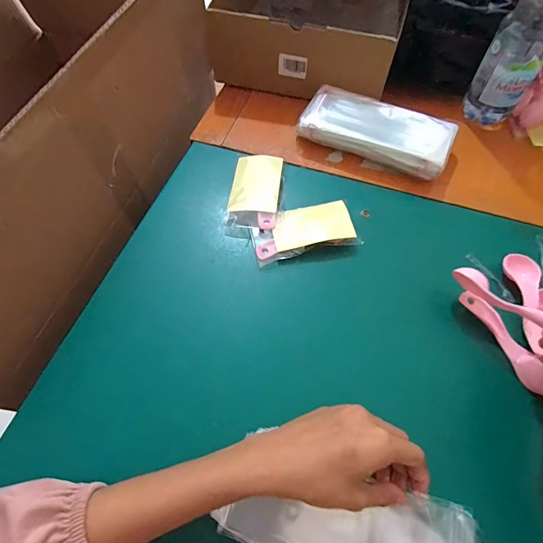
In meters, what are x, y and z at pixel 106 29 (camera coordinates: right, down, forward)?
(-0.179, -0.261, 0.376)

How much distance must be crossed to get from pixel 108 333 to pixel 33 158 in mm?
187

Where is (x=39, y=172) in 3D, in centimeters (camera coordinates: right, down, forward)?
(-23.5, -10.1, 35.4)

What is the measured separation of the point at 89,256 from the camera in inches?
17.77

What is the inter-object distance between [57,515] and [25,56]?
777mm

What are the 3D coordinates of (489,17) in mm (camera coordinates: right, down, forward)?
(273, -319, 450)

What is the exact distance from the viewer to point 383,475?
29.1 centimetres

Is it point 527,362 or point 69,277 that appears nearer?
point 527,362

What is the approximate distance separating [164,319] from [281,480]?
0.214 m

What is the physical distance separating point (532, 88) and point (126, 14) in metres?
0.528

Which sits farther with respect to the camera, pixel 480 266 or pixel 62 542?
pixel 480 266

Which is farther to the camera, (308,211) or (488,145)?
(488,145)

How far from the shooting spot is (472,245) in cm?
41.8

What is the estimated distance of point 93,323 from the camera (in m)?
0.366

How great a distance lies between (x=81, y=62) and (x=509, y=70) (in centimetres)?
48.8

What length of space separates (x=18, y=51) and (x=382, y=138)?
67.8cm

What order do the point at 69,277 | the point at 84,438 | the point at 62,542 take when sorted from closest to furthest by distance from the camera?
the point at 62,542 < the point at 84,438 < the point at 69,277

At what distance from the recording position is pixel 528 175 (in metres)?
0.478

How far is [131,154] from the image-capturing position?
0.465 meters

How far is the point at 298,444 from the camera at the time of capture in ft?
0.822

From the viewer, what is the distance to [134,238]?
1.368 ft

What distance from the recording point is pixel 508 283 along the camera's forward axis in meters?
0.389

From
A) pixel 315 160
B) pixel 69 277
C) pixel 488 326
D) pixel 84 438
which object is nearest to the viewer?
pixel 84 438
